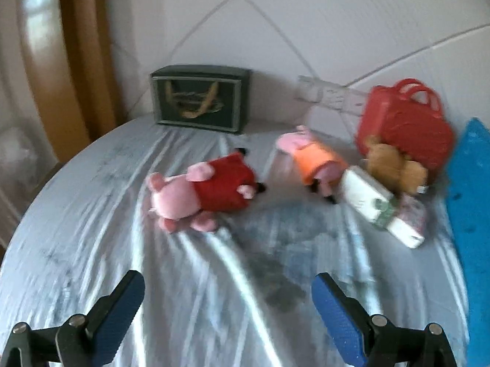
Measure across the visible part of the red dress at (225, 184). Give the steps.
Physical span ≈ 10.0 cm
Endpoints: (197, 194), (254, 175)
Apparent span = √((254 − 197)² + (194 − 175)²) = 60 px
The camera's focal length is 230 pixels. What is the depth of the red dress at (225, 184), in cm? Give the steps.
Distance = focal length × physical span ÷ apparent span = 230 × 10.0 ÷ 60 = 38.3 cm
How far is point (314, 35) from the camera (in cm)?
44.8
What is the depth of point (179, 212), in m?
0.371
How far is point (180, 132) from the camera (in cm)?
62.3
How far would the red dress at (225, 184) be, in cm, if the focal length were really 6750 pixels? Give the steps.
Distance = focal length × physical span ÷ apparent span = 6750 × 10.0 ÷ 60 = 1125.0 cm
